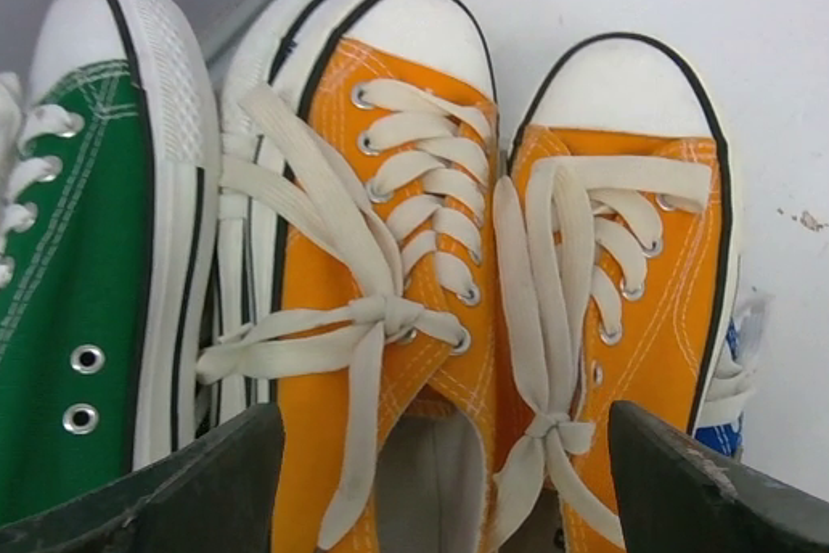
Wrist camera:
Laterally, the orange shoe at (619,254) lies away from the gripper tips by 6 centimeters to the right.
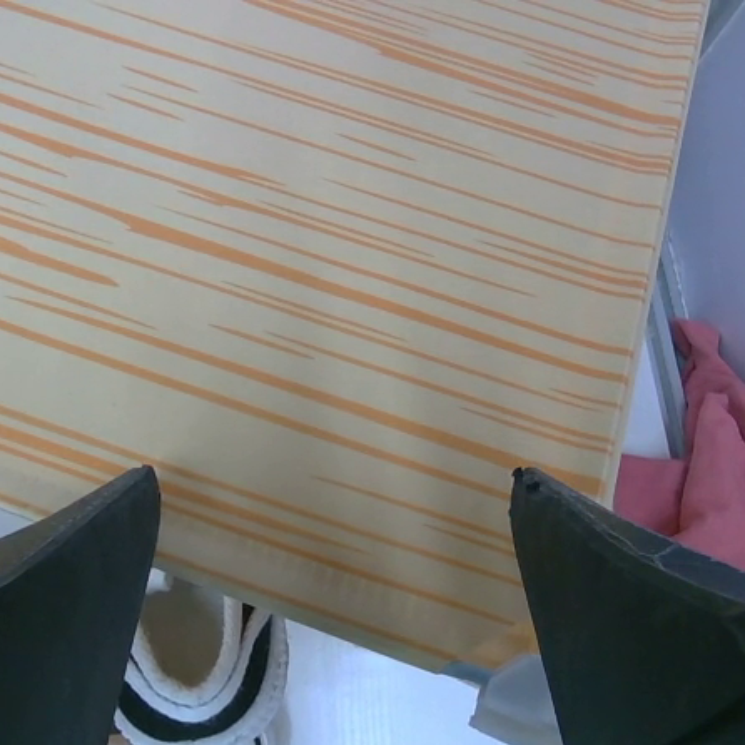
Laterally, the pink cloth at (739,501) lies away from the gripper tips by 28 centimeters to the right.
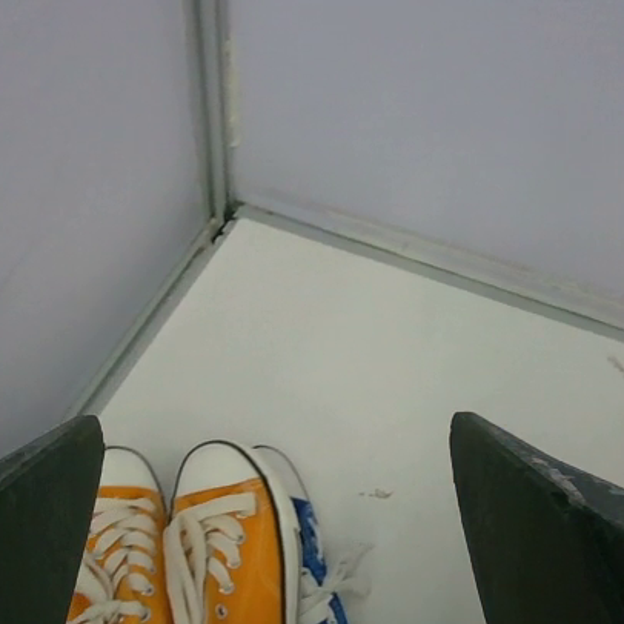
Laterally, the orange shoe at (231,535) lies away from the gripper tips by 3 centimeters to the left.
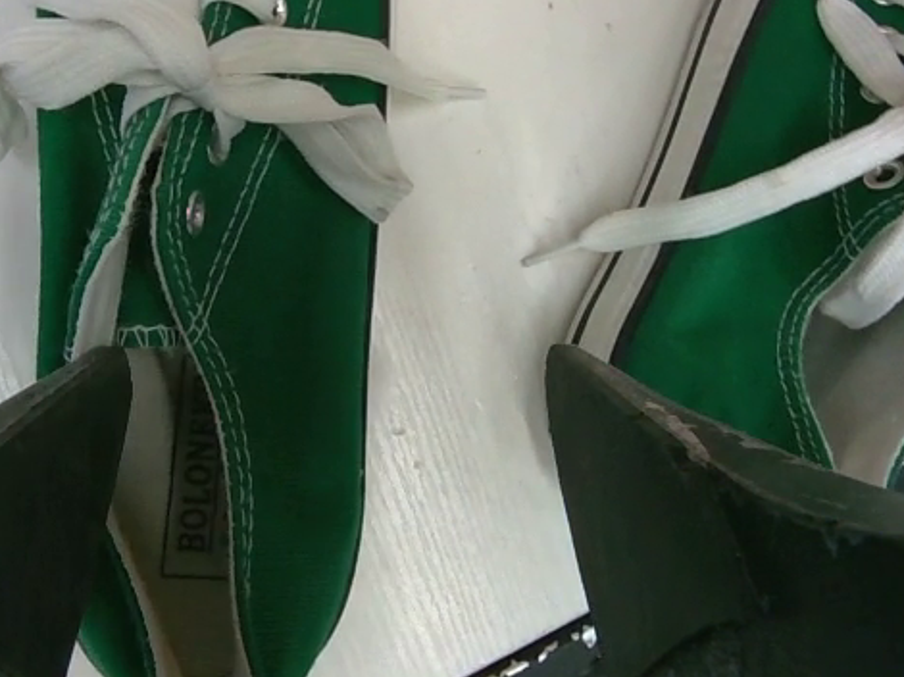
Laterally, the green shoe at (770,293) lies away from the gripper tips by 11 centimeters to the right.
